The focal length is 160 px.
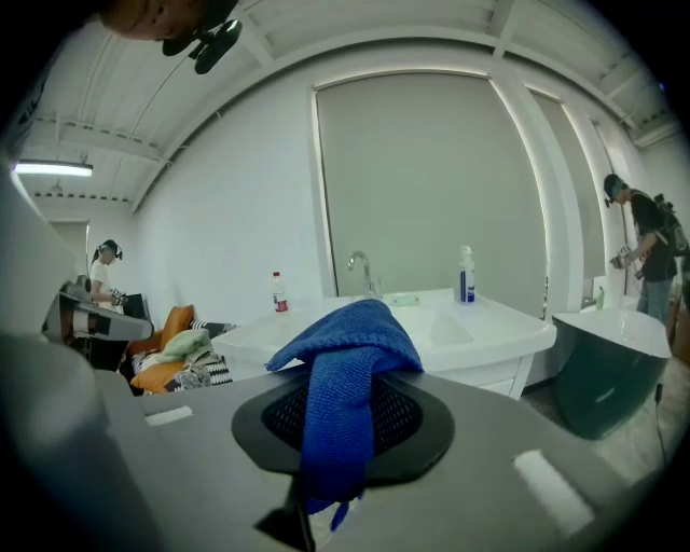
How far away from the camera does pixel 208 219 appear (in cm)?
107.1

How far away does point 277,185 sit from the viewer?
0.894 metres

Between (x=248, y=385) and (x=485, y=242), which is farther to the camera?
(x=485, y=242)

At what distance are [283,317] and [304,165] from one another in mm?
865

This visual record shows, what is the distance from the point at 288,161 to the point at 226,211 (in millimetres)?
597

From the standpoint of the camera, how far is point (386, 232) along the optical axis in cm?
92.3

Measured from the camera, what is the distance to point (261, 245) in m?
0.955

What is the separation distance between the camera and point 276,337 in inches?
18.48

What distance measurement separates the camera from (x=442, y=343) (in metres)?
0.346

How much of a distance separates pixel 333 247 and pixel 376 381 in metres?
0.972

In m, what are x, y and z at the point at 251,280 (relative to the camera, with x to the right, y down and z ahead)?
(-0.624, 0.012, 1.001)

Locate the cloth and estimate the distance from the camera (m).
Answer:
[347, 366], 0.076 m

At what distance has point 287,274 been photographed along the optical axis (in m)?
0.929

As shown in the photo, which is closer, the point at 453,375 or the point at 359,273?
the point at 453,375

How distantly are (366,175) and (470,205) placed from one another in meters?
0.659

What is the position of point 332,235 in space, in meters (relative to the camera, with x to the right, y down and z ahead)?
(-0.080, -0.274, 1.006)

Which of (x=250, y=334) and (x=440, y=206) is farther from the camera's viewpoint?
(x=440, y=206)

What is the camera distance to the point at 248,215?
0.962 meters
